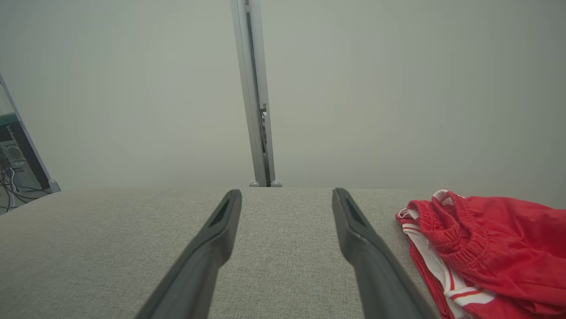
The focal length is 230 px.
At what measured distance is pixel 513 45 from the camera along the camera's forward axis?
519 millimetres

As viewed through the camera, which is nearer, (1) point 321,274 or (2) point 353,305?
(2) point 353,305

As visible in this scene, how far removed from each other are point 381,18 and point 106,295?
0.727 metres

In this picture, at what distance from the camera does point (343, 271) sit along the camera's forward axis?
0.791 feet

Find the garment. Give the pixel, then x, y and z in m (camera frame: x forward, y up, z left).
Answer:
(489,253), at (0.190, -0.083, -0.184)

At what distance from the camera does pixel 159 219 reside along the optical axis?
362 millimetres

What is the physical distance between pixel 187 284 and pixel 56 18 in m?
1.054

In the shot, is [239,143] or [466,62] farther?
[239,143]

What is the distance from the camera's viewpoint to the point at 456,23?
532mm

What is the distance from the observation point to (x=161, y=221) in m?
0.356

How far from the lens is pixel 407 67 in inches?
23.01

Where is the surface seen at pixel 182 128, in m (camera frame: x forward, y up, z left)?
(0.762, 0.101, 0.334)

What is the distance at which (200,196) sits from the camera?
44.5 centimetres

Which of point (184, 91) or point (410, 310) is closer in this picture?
point (410, 310)

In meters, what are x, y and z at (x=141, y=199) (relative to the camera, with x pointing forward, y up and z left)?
(0.451, -0.080, 0.288)

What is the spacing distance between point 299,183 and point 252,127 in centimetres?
23.7

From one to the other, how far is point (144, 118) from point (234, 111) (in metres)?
0.330

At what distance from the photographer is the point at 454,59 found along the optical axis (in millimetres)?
557
